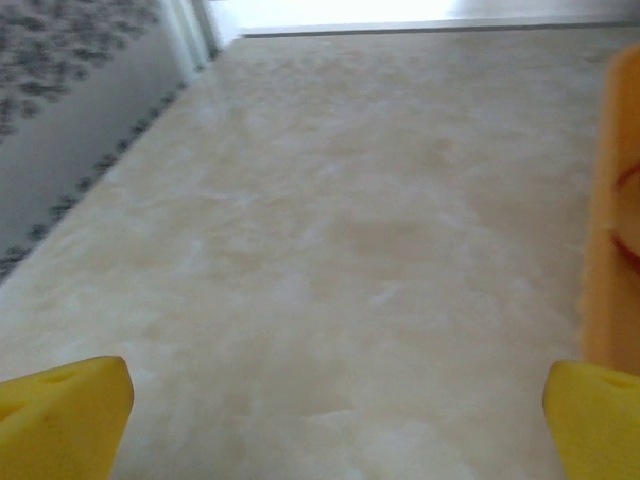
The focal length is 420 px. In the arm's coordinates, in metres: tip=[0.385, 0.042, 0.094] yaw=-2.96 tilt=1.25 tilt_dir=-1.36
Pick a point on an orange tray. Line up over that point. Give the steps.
Orange tray: pixel (630, 331)
Going straight down, the gripper lands: below the picture
Gap right in the picture ≈ 0.116 m
Gap up in the picture ≈ 0.050 m
Picture right, in the arm's axes = (cos(yaw), sin(yaw)) = (cos(-2.96), sin(-2.96)) = (-0.984, -0.181)
Picture up, in the arm's axes = (-sin(yaw), cos(yaw)) = (0.181, -0.984)
Move = gap right × picture right + gap up × picture up = 0.116 × (-0.984, -0.181) + 0.050 × (0.181, -0.984) = (-0.105, -0.070) m
New position = tip + move = (0.385, 0.042) + (-0.105, -0.070) = (0.280, -0.028) m
Length of the move = √((-0.105)² + (-0.070)²) = 0.126 m
Lined up before moving (within 0.02 m)? 0.126 ≥ 0.02, so no
